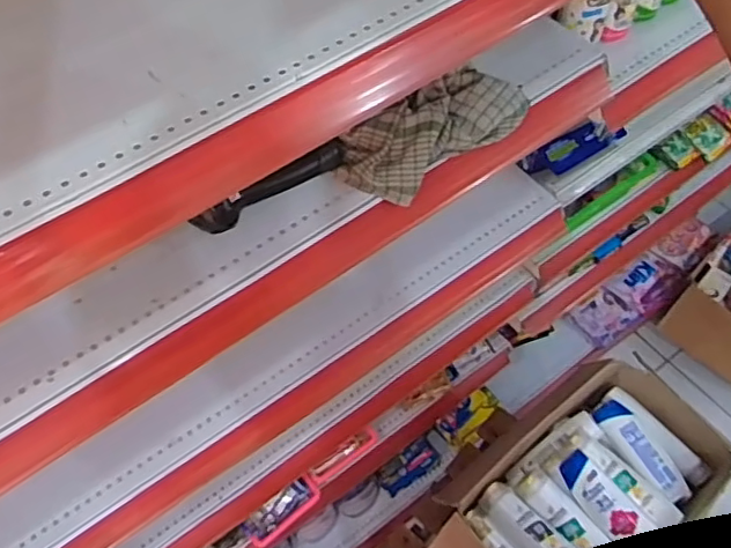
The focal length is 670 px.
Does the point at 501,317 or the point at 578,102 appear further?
the point at 501,317

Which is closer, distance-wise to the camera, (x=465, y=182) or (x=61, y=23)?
(x=61, y=23)

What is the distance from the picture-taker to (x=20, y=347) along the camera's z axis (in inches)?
21.39

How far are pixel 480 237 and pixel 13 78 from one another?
0.583 meters

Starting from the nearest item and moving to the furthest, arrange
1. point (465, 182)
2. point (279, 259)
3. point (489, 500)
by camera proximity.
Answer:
point (279, 259), point (465, 182), point (489, 500)

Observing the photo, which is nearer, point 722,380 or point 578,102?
point 578,102

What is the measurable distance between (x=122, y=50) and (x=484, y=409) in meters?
1.127

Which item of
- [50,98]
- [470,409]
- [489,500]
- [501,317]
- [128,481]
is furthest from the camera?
[470,409]

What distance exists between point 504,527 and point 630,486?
0.191 meters

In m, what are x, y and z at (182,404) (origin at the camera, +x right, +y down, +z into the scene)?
(-0.209, 0.148, 0.760)

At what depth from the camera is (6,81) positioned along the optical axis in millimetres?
474

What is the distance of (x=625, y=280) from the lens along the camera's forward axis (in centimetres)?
162.2

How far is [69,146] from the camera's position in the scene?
436mm

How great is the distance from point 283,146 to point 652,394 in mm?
750

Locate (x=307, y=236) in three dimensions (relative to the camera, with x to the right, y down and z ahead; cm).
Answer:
(-5.4, -3.5, 61.5)

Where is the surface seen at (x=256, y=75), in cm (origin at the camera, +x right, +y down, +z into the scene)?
(-7.6, -13.9, 46.6)

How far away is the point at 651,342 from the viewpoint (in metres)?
1.682

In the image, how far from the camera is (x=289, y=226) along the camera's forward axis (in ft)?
2.023

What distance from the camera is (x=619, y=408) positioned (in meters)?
1.048

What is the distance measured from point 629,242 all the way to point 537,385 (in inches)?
18.55

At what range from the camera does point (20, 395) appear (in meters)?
0.536

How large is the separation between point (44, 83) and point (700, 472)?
3.239 feet

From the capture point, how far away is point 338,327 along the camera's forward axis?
0.830 m
